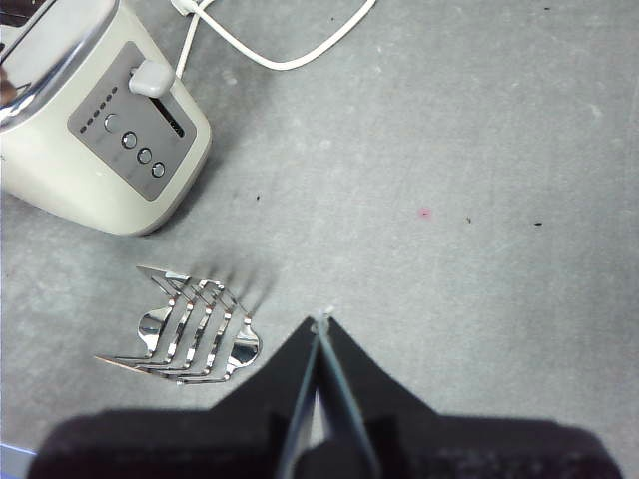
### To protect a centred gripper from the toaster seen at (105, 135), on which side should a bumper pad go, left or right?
left

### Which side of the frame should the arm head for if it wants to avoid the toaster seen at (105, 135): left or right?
right

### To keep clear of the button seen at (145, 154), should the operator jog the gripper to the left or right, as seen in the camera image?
right

